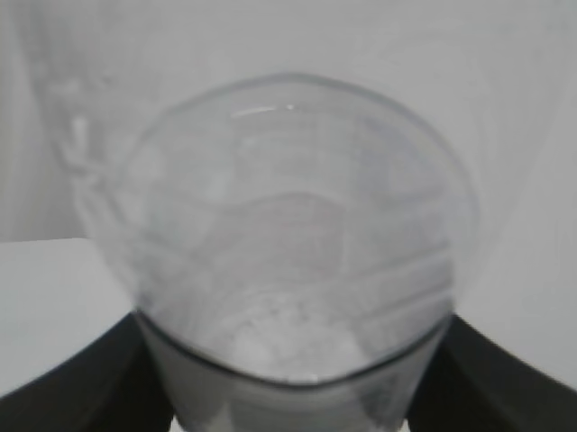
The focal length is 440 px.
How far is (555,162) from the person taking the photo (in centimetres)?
33.2

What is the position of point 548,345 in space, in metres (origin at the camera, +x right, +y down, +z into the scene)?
(0.197, 0.111, 0.341)

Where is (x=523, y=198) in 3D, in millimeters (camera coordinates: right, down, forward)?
(179, -1, 343)

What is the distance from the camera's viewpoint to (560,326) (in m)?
0.336

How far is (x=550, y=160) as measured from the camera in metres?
0.334

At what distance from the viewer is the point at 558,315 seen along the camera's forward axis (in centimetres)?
33.7

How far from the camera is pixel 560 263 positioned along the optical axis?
0.334 metres

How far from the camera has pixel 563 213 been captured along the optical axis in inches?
13.07

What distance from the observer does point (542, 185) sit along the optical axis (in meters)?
0.338

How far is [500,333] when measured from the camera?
0.364 m

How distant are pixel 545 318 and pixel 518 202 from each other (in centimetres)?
9.1

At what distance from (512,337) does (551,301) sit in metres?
0.044

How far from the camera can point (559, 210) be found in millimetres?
333

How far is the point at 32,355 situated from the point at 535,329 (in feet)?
1.451

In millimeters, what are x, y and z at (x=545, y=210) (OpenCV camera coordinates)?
(194, 8, 339)
